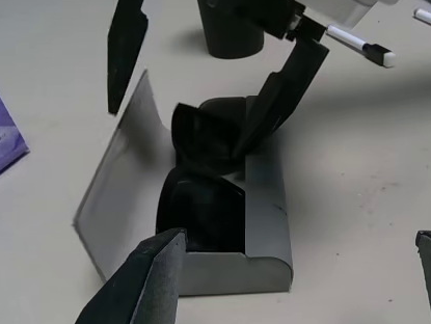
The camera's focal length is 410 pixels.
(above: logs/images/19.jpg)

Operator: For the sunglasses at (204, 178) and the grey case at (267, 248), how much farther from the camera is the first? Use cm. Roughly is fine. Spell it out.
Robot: four centimetres
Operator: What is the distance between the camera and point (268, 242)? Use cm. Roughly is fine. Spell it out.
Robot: eighteen centimetres
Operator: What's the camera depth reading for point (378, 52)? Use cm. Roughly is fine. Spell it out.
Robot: thirty-six centimetres
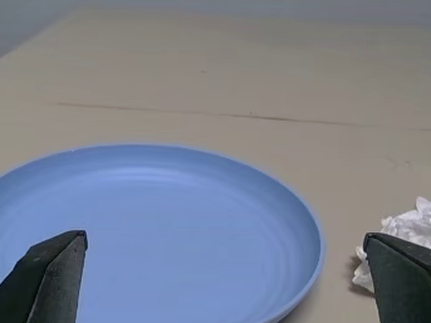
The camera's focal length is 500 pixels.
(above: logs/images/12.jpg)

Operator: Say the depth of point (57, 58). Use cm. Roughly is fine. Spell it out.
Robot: sixty-seven centimetres
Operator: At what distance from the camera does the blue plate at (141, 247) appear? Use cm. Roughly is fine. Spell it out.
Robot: twenty-seven centimetres
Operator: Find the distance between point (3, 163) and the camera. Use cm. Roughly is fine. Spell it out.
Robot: thirty-six centimetres
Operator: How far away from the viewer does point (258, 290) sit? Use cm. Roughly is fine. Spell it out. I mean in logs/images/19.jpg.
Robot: eighteen centimetres
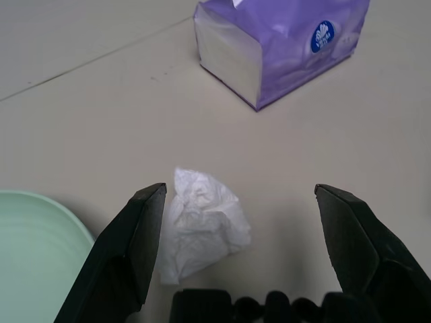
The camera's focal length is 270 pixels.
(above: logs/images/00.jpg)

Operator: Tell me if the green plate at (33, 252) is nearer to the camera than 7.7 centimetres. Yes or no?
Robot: no
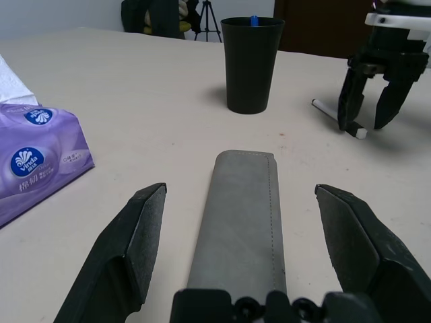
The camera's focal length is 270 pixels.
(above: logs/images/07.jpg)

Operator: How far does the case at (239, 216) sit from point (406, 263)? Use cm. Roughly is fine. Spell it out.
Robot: twelve centimetres
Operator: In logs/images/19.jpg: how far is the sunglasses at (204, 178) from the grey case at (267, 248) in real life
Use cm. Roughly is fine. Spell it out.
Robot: six centimetres
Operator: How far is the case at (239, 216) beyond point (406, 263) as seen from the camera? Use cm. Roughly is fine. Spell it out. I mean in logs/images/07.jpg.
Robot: twelve centimetres
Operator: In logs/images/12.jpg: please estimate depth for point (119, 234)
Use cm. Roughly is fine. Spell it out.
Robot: twenty-eight centimetres
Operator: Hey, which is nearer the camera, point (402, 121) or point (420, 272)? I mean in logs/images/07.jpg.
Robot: point (420, 272)
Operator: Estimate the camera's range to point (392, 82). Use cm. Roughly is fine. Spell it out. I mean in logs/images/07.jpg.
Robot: twenty-seven centimetres
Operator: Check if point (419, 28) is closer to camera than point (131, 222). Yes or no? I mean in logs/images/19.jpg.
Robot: no
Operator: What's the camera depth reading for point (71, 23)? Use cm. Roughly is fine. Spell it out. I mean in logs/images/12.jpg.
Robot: ninety-two centimetres
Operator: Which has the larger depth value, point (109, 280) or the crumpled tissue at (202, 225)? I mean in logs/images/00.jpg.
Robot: the crumpled tissue at (202, 225)
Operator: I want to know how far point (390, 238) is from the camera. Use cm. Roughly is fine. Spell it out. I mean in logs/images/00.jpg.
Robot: eight centimetres
